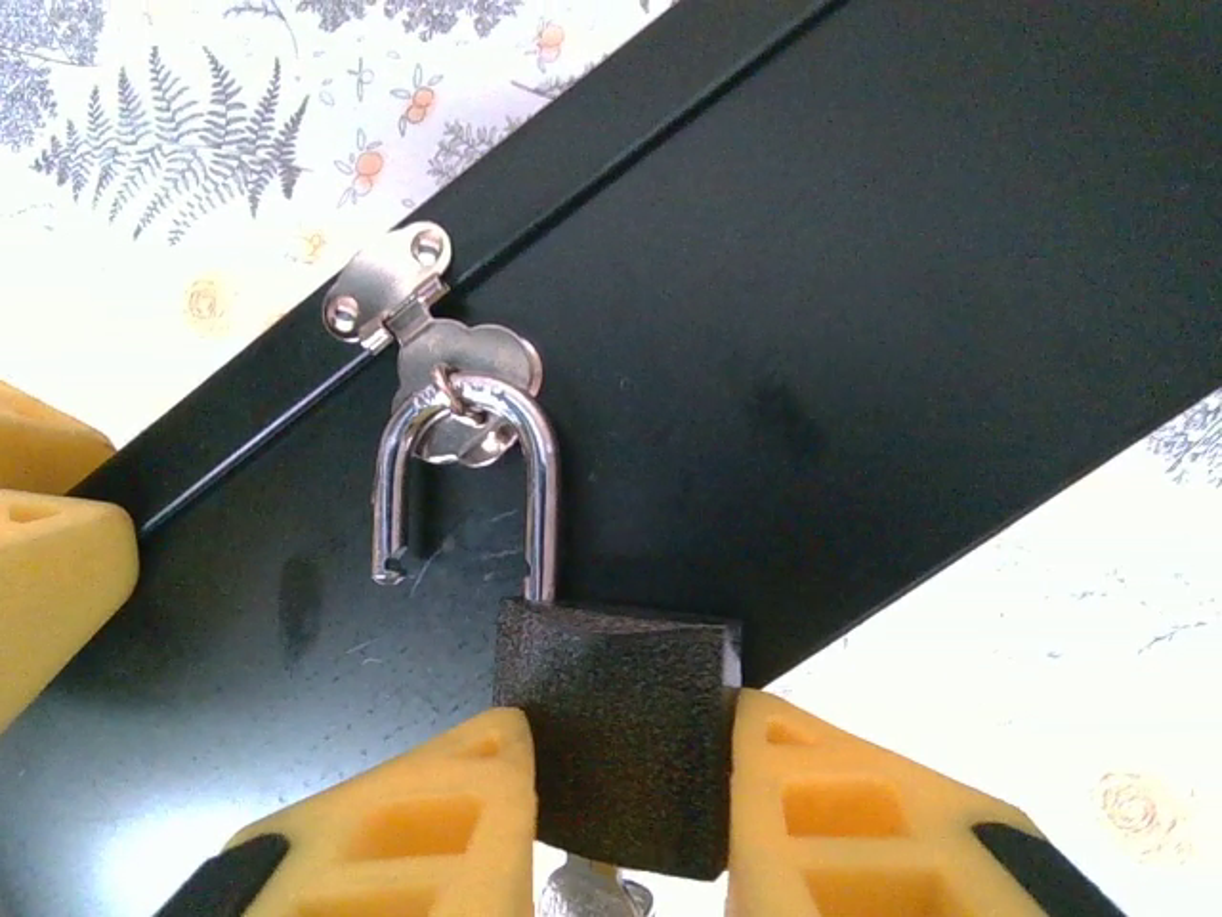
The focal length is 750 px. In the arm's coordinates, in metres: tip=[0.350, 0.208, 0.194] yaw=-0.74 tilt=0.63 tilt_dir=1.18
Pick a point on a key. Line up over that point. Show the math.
Key: at (592, 883)
Spot straight below the gripper: (626, 742)
Offset right in the image ~ -0.003 m
Offset up in the image ~ -0.015 m
Image right, in the arm's axes = (cos(yaw), sin(yaw)) = (cos(-0.74), sin(-0.74)) = (0.738, -0.674)
Image up, in the arm's axes = (-sin(yaw), cos(yaw)) = (0.674, 0.738)
Move = offset right * image right + offset up * image up = -0.003 * (0.738, -0.674) + (-0.015) * (0.674, 0.738) = (-0.012, -0.009) m
New position = tip + move = (0.350, 0.208) + (-0.012, -0.009) = (0.338, 0.199) m
Length of the move = sqrt((-0.012)**2 + (-0.009)**2) = 0.015 m
Lined up already (within 0.02 m)? 0.015 < 0.02, so yes
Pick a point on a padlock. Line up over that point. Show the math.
Padlock: at (621, 734)
Spot straight below the gripper: (626, 742)
Offset right in the image ~ 0.002 m
Offset up in the image ~ 0.003 m
Image right, in the arm's axes = (cos(yaw), sin(yaw)) = (cos(-0.74), sin(-0.74)) = (0.738, -0.674)
Image up, in the arm's axes = (-sin(yaw), cos(yaw)) = (0.674, 0.738)
Move = offset right * image right + offset up * image up = 0.002 * (0.738, -0.674) + 0.003 * (0.674, 0.738) = (0.003, 0.001) m
New position = tip + move = (0.350, 0.208) + (0.003, 0.001) = (0.353, 0.209) m
Length of the move = sqrt(0.003**2 + 0.001**2) = 0.003 m
Lined up already (within 0.02 m)? 0.003 < 0.02, so yes
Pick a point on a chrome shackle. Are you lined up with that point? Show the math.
Chrome shackle: at (539, 497)
Spot straight below the gripper: (626, 742)
Offset right in the image ~ -0.011 m
Offset up in the image ~ 0.030 m
Image right, in the arm's axes = (cos(yaw), sin(yaw)) = (cos(-0.74), sin(-0.74)) = (0.738, -0.674)
Image up, in the arm's axes = (-sin(yaw), cos(yaw)) = (0.674, 0.738)
Move = offset right * image right + offset up * image up = -0.011 * (0.738, -0.674) + 0.030 * (0.674, 0.738) = (0.012, 0.030) m
New position = tip + move = (0.350, 0.208) + (0.012, 0.030) = (0.362, 0.238) m
Length of the move = sqrt(0.012**2 + 0.030**2) = 0.032 m
Lined up (within 0.02 m)? 0.032 >= 0.02, so no
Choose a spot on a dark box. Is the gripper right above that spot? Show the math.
Dark box: at (821, 325)
Spot straight below the gripper: (626, 742)
Offset right in the image ~ 0.027 m
Offset up in the image ~ 0.054 m
Image right, in the arm's axes = (cos(yaw), sin(yaw)) = (cos(-0.74), sin(-0.74)) = (0.738, -0.674)
Image up, in the arm's axes = (-sin(yaw), cos(yaw)) = (0.674, 0.738)
Move = offset right * image right + offset up * image up = 0.027 * (0.738, -0.674) + 0.054 * (0.674, 0.738) = (0.056, 0.022) m
New position = tip + move = (0.350, 0.208) + (0.056, 0.022) = (0.406, 0.230) m
Length of the move = sqrt(0.056**2 + 0.022**2) = 0.060 m
Lined up (within 0.02 m)? 0.060 >= 0.02, so no
